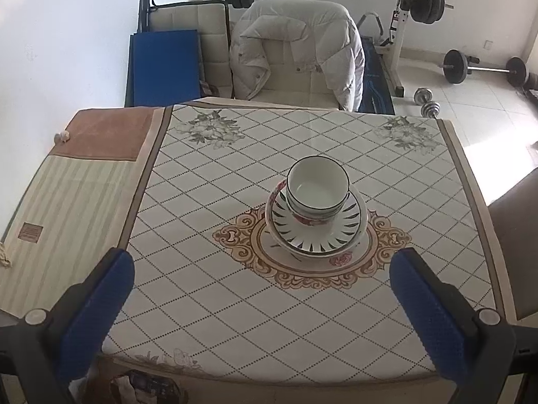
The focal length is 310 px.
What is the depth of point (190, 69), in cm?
127.4
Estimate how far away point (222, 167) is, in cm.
73.5
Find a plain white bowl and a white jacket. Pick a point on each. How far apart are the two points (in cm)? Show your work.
Plain white bowl: at (316, 180), depth ~ 56.4 cm
White jacket: at (322, 34), depth ~ 119.4 cm
Gap in the image plane ~ 56.6 cm
Depth gap = 119.4 - 56.4 = 63.0 cm
Total distance = sqrt(gap in the image plane**2 + depth gap**2) = sqrt(56.6**2 + 63.0**2) = 84.7 cm
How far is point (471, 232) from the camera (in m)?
0.577
